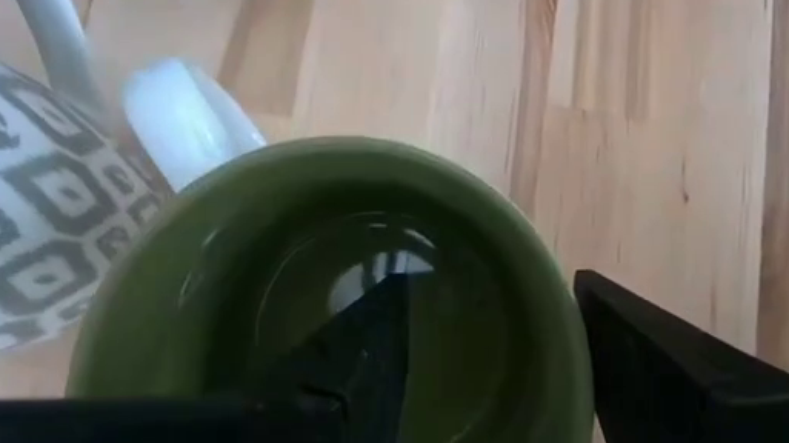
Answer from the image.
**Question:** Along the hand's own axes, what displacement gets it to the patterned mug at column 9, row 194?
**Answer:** 9.8 cm left; 2.4 cm up; 0.3 cm back

